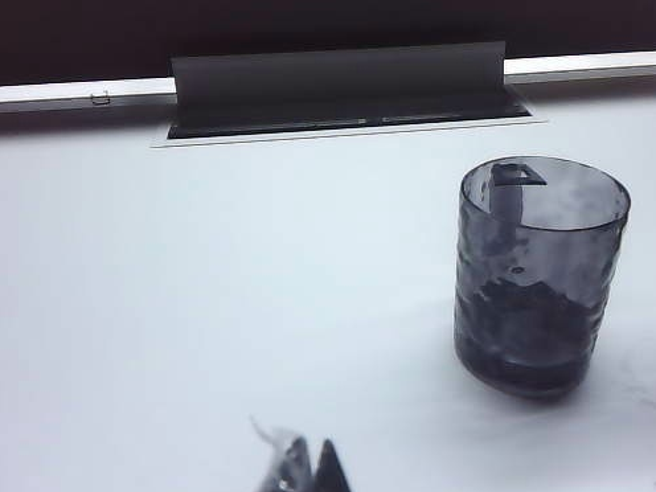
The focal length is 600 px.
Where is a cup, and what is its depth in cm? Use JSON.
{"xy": [541, 282], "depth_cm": 26.6}
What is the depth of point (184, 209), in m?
0.466
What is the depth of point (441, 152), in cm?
55.2
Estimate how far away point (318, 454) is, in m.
0.271
